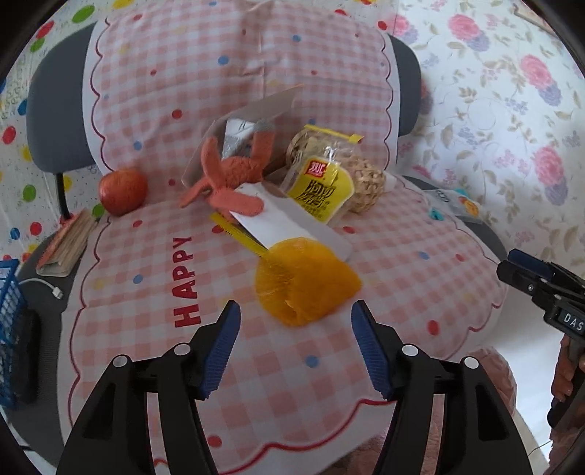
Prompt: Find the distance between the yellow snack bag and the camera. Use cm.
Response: 27.3

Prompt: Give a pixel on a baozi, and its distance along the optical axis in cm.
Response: not in this picture

